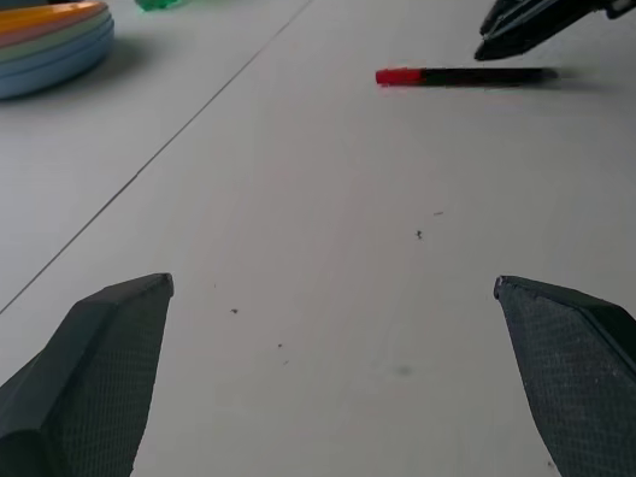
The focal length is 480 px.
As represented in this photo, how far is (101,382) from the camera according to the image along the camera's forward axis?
0.066 meters

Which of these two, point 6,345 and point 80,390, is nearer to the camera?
point 80,390

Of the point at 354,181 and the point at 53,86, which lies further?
the point at 53,86

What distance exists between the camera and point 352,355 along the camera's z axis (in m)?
0.165

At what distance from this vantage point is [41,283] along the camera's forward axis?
21.1 centimetres

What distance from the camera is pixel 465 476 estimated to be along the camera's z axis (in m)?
0.131

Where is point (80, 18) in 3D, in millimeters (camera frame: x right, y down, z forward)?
(-200, -186, 393)

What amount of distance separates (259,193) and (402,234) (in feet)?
0.254

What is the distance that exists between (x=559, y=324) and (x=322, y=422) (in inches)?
3.45

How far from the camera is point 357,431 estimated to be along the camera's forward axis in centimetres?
14.5

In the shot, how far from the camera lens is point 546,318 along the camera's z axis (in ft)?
0.285

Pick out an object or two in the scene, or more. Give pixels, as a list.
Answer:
- marker (466, 77)

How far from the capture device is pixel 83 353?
0.063m

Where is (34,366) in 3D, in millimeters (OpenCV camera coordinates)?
(-38, 17, 62)

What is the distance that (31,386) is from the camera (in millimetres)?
58

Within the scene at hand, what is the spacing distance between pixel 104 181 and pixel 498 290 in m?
0.235

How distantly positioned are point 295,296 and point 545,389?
113 mm

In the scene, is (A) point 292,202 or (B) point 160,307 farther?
(A) point 292,202
